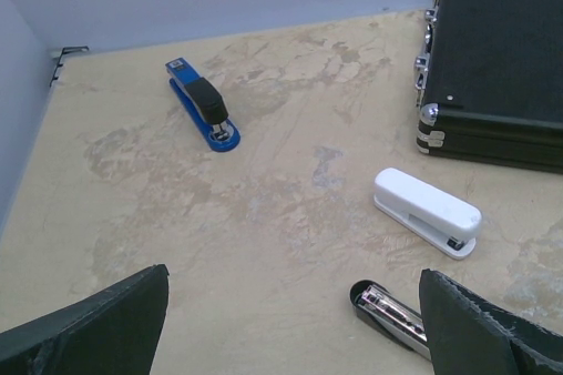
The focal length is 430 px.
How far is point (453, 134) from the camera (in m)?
0.42
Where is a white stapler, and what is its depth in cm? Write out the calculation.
Location: (439, 218)
Opposite edges: (374, 184), (475, 238)
Apparent span = sqrt((475 - 374)^2 + (238 - 184)^2) = 115 px
Actual span: about 10.2 cm
Distance = focal length * actual span / apparent span = 430 * 10.2 / 115 = 38.1 cm
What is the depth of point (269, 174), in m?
0.47
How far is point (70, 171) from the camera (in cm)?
49.3
